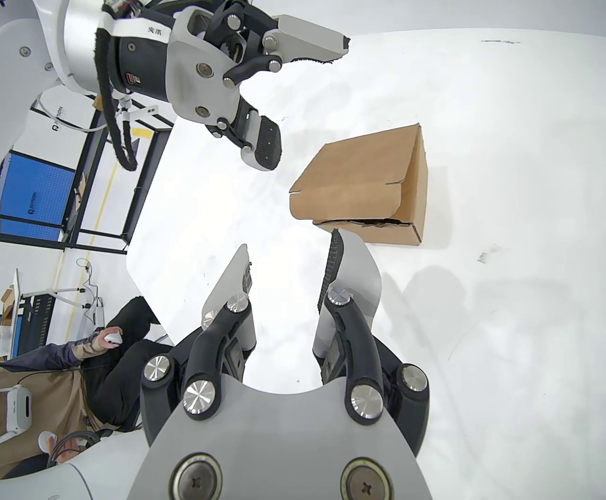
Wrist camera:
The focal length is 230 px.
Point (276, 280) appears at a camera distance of 12.7 in.
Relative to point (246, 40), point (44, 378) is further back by 27.3 in.
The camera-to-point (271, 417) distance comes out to 2.2 in.
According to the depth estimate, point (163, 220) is 21.6 in from the camera.
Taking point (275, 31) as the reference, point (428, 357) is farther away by 2.8 in.
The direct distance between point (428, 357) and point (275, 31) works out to 11.1 in.
